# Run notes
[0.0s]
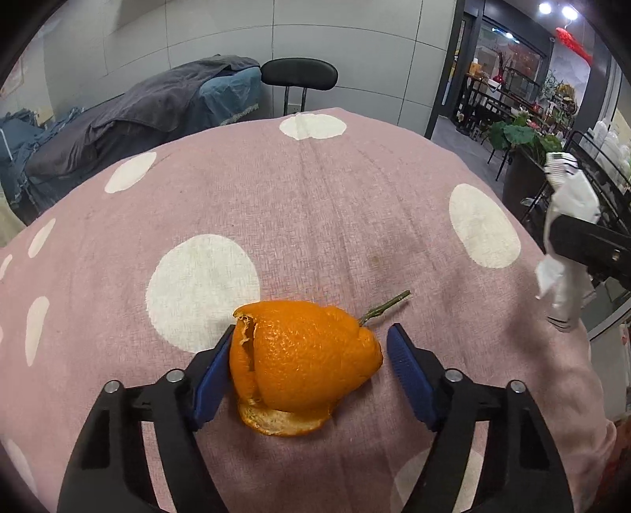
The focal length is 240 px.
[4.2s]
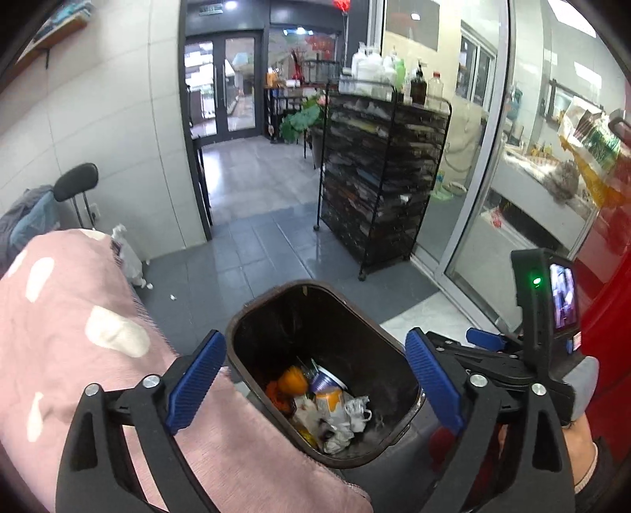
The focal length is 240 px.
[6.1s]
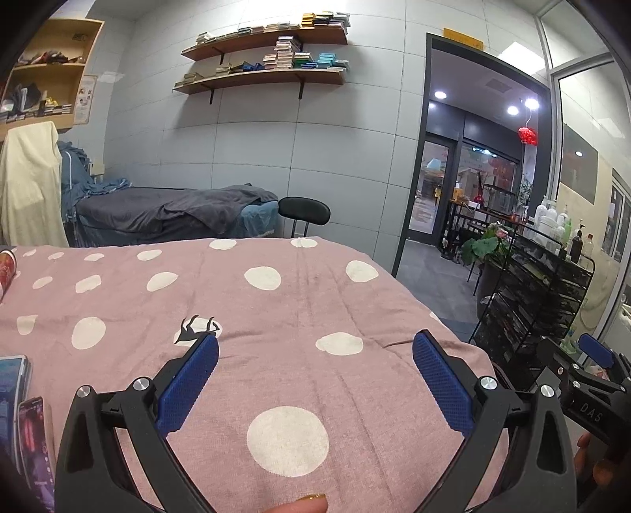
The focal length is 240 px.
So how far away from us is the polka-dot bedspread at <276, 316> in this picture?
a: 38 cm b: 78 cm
a: 38 cm
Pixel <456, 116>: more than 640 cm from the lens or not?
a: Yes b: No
b: No
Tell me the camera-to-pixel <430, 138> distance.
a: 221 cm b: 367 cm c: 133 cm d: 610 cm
b: 367 cm
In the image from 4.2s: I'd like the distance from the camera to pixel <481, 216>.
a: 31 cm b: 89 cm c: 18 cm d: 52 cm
b: 89 cm
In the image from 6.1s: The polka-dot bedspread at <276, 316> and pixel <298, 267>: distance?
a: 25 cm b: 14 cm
b: 14 cm
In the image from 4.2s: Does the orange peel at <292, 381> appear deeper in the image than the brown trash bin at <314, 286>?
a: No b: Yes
b: Yes
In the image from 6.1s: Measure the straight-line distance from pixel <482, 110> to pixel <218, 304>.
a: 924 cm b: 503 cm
b: 503 cm
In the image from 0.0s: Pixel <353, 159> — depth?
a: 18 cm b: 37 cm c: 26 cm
a: 18 cm
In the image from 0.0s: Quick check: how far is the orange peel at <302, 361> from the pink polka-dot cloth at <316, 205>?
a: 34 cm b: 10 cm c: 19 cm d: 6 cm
b: 10 cm
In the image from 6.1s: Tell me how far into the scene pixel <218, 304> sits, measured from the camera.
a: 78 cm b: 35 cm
b: 35 cm
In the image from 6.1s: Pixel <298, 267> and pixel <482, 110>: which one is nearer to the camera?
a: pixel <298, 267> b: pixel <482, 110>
a: pixel <298, 267>
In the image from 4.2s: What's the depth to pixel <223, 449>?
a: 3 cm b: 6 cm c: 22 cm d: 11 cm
d: 11 cm
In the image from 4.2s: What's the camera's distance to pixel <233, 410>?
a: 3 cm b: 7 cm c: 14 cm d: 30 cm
c: 14 cm
